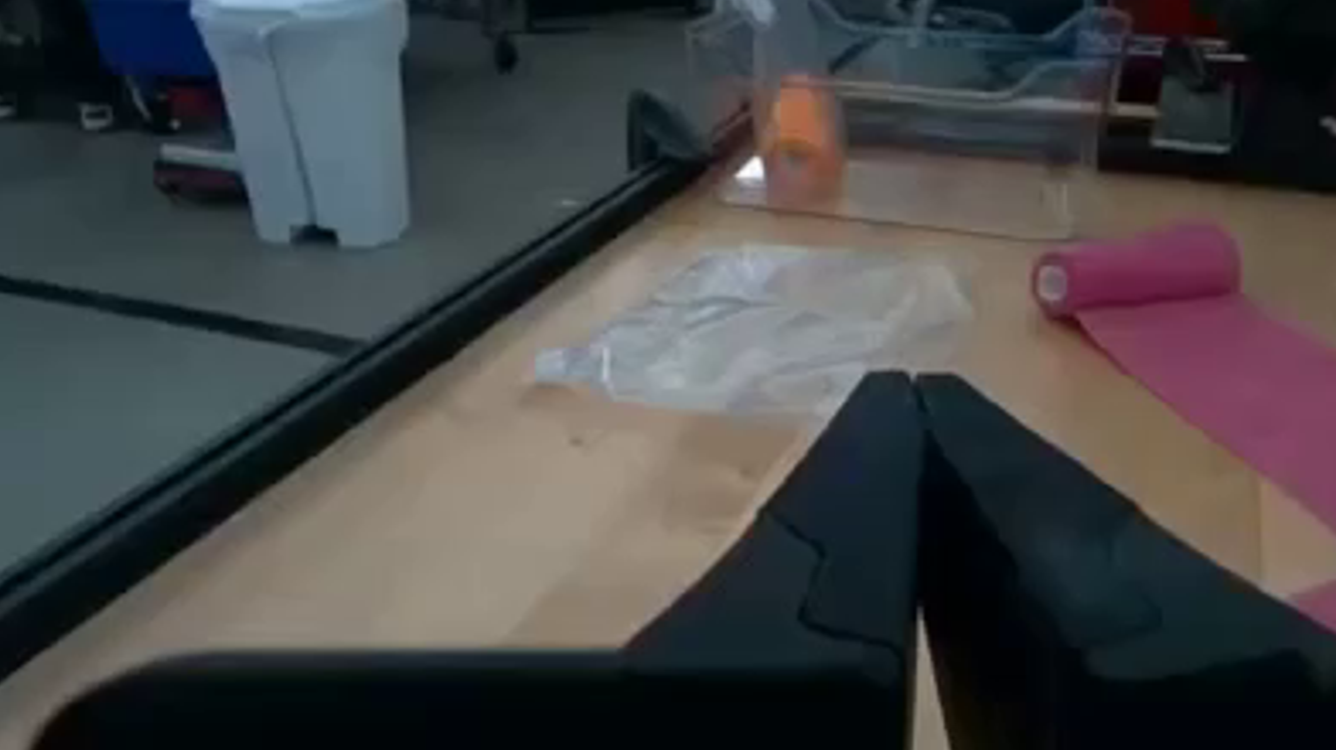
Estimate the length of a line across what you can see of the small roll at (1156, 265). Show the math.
Physical span ≈ 10.4 cm
Endpoints: (1033, 282), (1239, 254)
Span in the image = √((1239 − 1033)² + (282 − 254)²) = 208 px
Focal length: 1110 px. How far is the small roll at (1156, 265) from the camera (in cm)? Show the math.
Distance = focal length × physical span / span in the image = 1110 × 10.4 / 208 = 55.5 cm
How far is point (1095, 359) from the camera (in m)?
0.497
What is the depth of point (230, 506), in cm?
39.3
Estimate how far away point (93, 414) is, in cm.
191.1
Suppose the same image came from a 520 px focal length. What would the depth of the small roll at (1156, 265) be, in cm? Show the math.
Distance = focal length × physical span / span in the image = 520 × 10.4 / 208 = 26.0 cm
